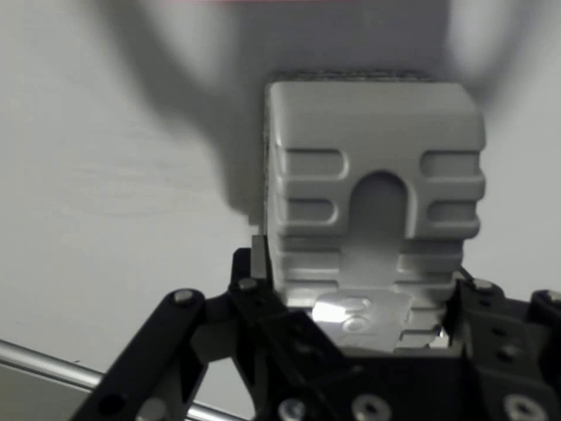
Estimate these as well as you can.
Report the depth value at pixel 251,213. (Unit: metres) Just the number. 0.175
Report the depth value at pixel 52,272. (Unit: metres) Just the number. 0.199
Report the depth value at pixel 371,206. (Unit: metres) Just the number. 0.114
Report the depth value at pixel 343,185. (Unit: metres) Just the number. 0.109
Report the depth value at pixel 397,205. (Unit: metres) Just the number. 0.114
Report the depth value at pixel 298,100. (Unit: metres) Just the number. 0.109
